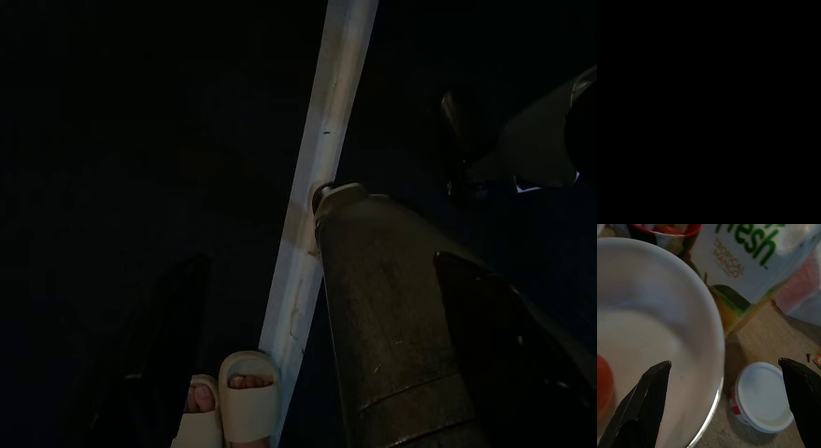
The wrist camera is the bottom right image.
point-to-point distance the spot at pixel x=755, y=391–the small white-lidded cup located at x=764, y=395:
0.01 m.
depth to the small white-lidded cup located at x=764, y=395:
0.19 m.
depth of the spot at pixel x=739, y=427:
0.20 m.
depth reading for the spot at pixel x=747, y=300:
0.14 m.
